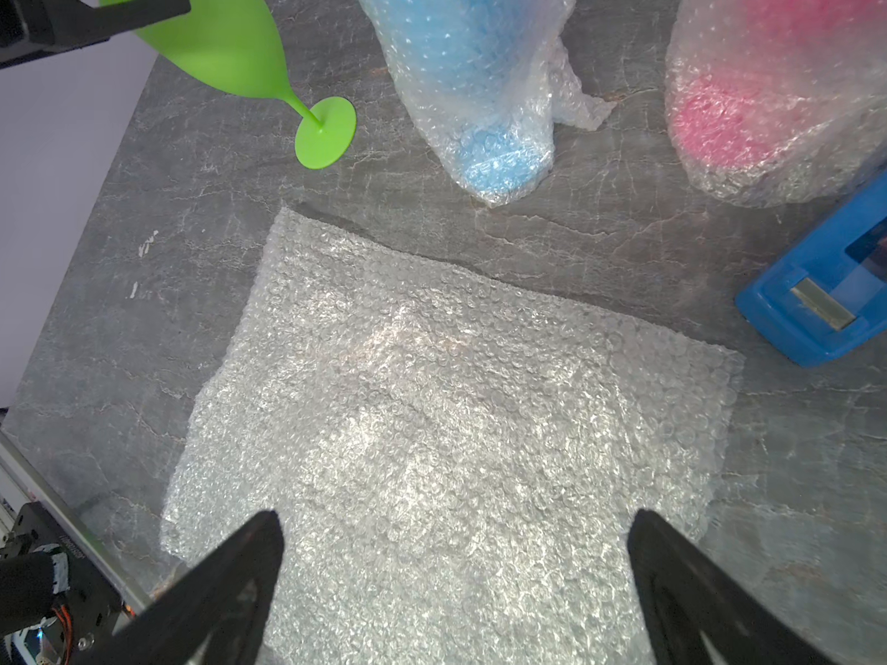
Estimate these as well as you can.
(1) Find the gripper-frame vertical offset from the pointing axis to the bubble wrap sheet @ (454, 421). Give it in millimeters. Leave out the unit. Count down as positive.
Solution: 92
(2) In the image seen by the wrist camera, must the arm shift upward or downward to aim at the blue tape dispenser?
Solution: up
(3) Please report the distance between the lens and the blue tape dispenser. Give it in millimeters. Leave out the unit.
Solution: 177
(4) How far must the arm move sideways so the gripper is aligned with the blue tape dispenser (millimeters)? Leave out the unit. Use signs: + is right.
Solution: 172
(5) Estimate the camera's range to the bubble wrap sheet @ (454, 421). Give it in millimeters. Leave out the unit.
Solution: 271
